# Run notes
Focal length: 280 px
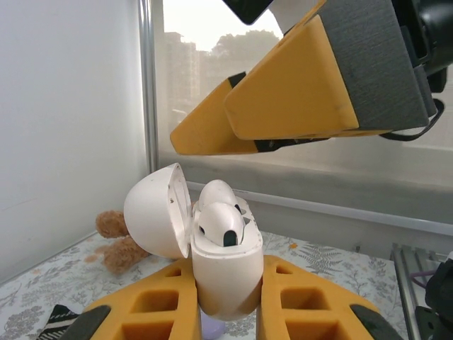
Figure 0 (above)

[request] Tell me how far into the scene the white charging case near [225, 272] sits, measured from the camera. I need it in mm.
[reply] 71
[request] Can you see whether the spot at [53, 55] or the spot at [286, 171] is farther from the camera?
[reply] spot at [286, 171]
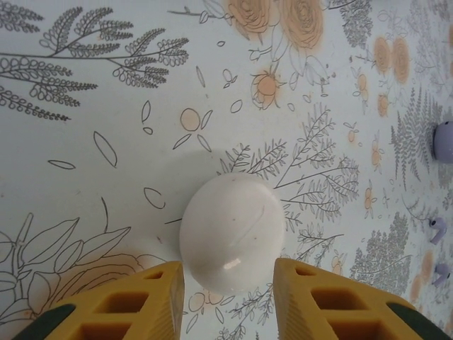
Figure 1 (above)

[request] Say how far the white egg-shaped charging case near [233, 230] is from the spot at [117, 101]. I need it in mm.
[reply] 61
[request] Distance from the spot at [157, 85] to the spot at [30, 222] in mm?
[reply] 61
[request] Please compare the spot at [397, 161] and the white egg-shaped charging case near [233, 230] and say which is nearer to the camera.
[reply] white egg-shaped charging case near [233, 230]
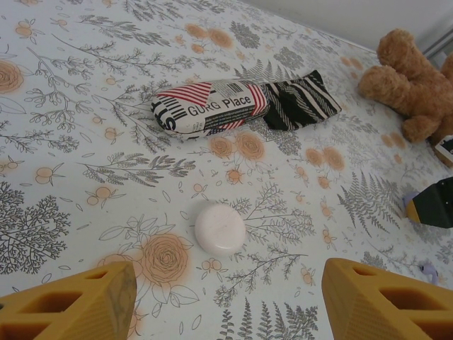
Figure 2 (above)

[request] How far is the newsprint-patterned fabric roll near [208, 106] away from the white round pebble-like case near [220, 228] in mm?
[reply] 131
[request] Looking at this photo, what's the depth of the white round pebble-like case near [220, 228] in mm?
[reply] 253
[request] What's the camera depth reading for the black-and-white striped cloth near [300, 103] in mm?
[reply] 421
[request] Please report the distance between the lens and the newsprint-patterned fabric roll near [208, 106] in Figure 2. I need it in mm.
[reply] 300
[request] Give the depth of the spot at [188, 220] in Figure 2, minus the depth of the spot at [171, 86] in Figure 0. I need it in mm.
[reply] -621
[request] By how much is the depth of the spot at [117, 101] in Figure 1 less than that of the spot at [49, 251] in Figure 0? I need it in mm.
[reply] 589
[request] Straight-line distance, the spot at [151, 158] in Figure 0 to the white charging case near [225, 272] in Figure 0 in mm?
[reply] 893
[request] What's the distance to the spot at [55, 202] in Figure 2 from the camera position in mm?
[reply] 221
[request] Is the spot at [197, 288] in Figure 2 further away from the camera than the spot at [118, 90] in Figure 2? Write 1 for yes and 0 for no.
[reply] 0
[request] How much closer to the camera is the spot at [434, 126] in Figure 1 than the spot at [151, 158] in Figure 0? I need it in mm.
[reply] 610
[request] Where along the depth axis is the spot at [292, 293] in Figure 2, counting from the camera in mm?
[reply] 278
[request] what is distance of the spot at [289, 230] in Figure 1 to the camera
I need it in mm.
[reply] 156
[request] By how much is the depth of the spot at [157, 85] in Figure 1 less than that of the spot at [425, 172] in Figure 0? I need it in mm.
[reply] 577
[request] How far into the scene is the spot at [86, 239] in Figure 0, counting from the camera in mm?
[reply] 710
